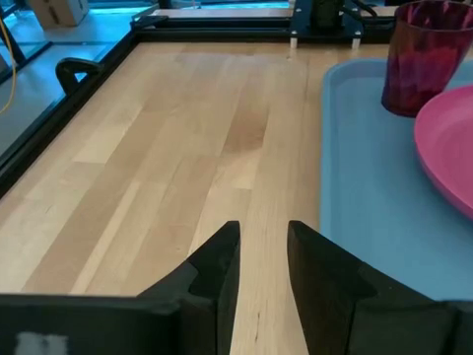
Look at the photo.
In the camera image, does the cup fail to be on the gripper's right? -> No
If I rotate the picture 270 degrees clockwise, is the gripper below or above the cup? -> Below
